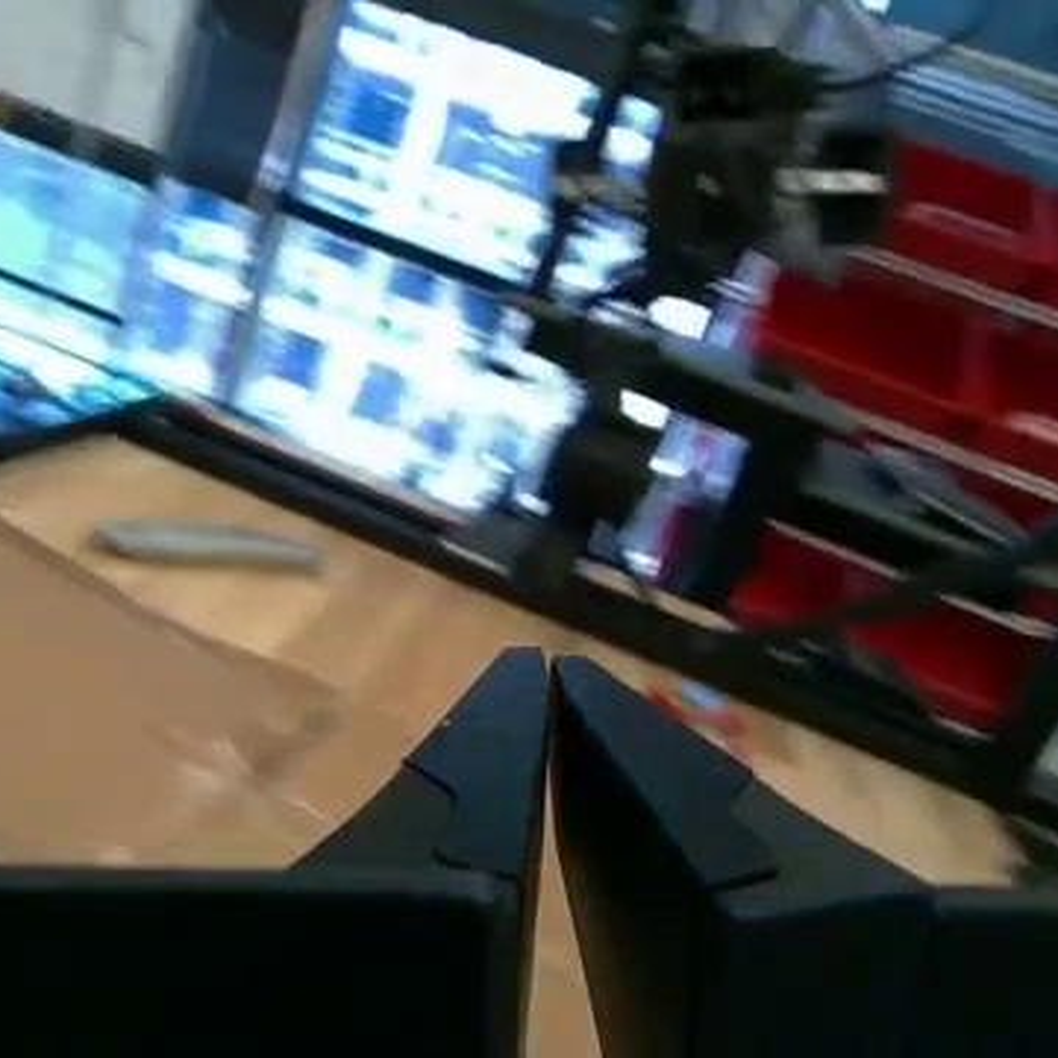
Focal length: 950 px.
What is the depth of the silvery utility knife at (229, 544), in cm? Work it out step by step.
Actual size ≈ 15.1 cm
Edge pixels: (95, 537), (318, 550)
Size in pixels = √((318 - 95)² + (550 - 537)²) = 223 px
Distance = focal length · actual size / size in pixels = 950 · 15.1 / 223 = 64.3 cm
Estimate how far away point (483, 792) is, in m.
0.07
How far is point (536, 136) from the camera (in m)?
2.67
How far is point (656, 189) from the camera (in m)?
0.51
